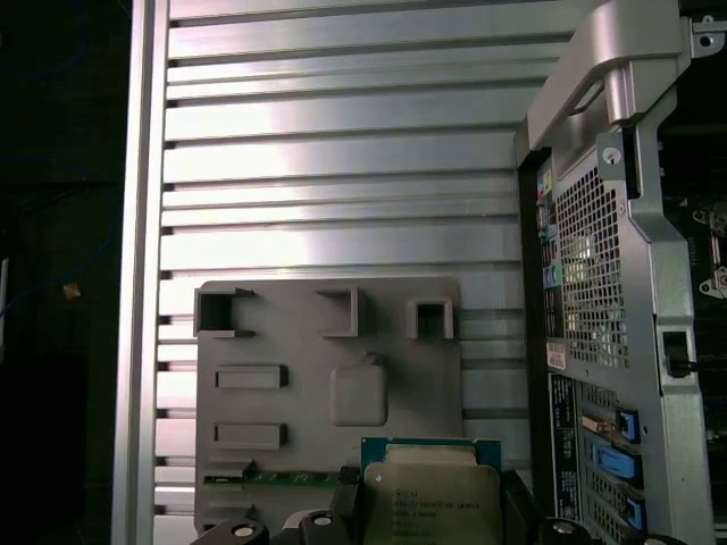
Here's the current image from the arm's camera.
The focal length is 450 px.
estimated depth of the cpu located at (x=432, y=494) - 141 mm
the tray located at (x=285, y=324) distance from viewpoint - 366 mm
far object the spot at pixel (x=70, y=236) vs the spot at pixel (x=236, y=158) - The spot at pixel (x=70, y=236)
